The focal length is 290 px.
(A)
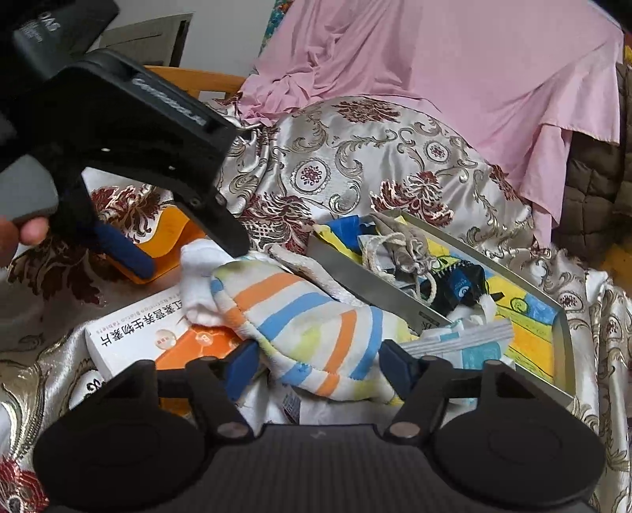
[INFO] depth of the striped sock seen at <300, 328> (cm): 15.7
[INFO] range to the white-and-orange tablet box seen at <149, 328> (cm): 14.8
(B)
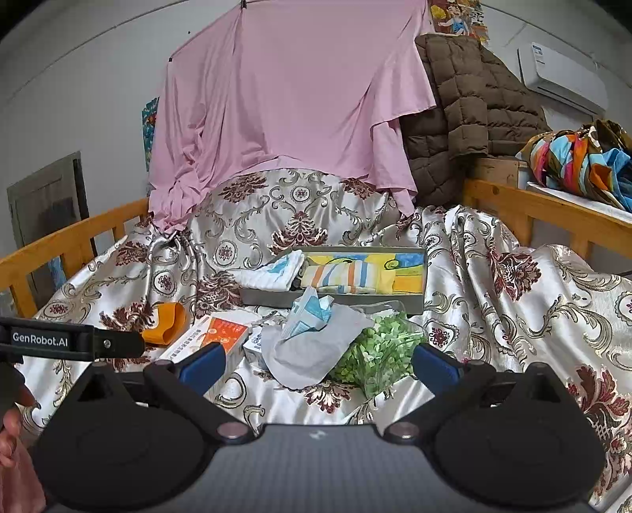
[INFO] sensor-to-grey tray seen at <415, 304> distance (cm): 44.9
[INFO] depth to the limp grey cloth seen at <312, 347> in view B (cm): 35.8
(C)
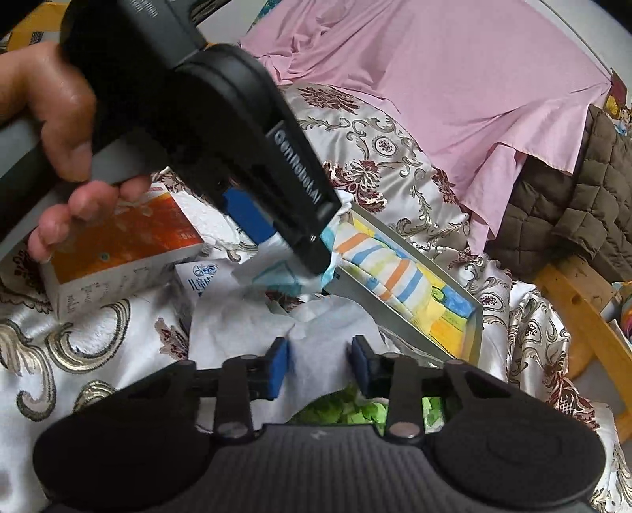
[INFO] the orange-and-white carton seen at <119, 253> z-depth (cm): 15.3
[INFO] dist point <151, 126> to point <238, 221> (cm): 10.7
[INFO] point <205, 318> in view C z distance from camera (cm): 18.4
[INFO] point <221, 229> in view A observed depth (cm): 13.4
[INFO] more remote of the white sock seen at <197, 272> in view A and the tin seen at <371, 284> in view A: tin
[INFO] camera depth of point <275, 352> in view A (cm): 14.9
